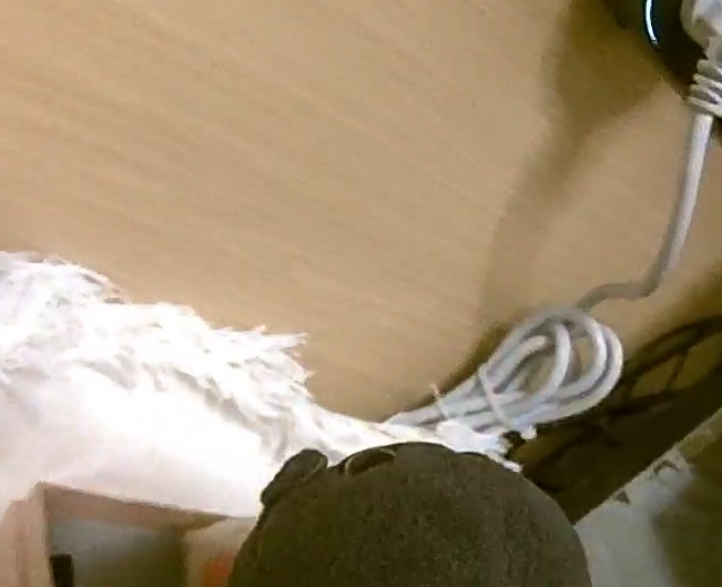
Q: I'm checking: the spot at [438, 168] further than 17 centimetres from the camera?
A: yes
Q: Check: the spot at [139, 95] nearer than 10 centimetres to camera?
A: no
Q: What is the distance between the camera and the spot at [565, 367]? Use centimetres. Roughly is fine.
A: 36
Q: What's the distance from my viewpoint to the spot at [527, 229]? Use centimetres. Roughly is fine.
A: 37
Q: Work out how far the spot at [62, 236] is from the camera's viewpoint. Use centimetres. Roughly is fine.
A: 30
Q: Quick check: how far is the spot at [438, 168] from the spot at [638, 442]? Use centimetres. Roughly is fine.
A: 17
